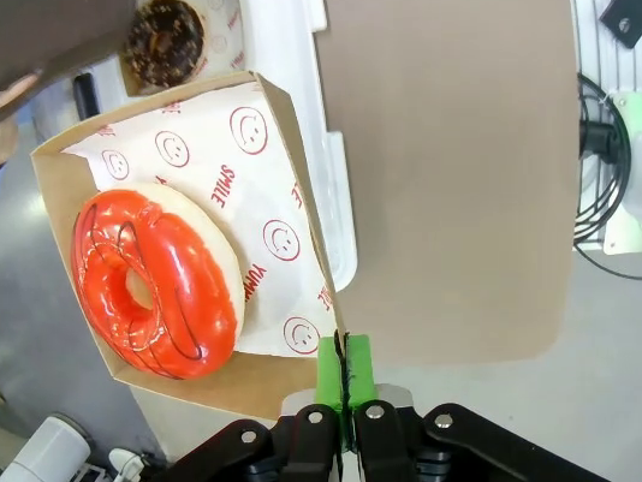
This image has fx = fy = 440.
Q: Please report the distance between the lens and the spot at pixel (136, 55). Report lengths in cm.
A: 39.3cm
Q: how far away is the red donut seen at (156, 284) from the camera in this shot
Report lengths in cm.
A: 15.3cm
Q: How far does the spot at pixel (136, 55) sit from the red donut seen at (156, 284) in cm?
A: 34.1cm
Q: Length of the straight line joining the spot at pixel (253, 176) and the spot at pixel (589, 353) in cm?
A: 160.9cm
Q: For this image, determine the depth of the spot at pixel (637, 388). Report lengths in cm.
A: 136.9cm
